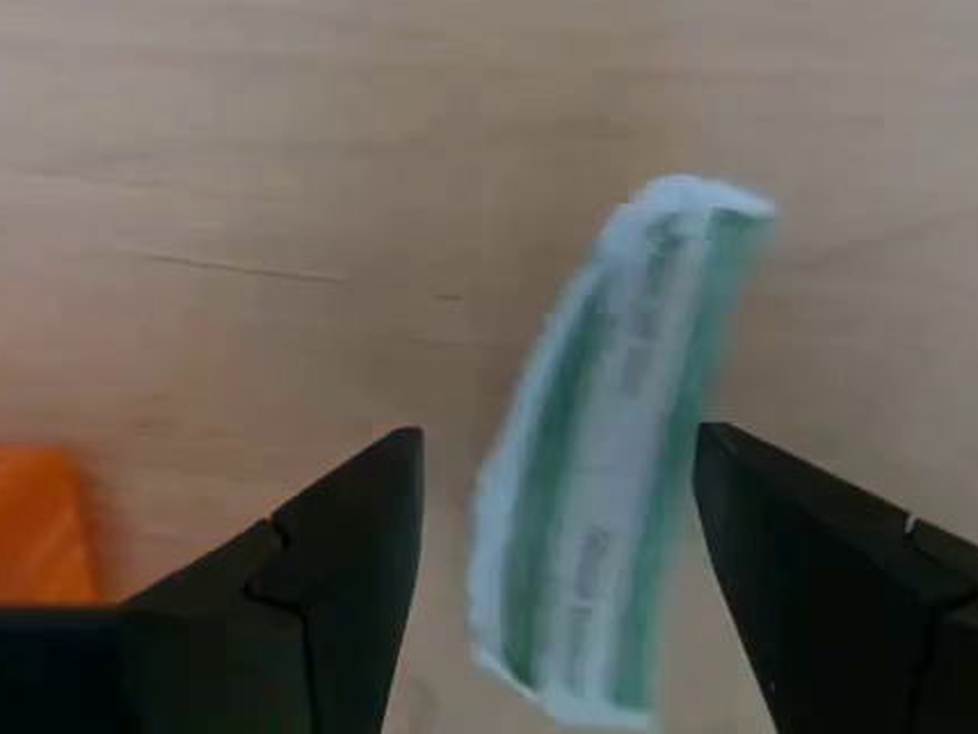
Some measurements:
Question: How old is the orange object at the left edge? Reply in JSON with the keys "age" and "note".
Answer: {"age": null, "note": "The photo can't show how old the orange object is."}

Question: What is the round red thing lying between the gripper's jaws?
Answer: It's long and narrow, green and white, not round and red.

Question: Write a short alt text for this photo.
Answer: Robot gripper over a narrow packet on wood

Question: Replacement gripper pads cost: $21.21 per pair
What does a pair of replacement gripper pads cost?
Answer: $21.21

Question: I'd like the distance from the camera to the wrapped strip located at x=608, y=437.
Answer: Close to 0.115 m.

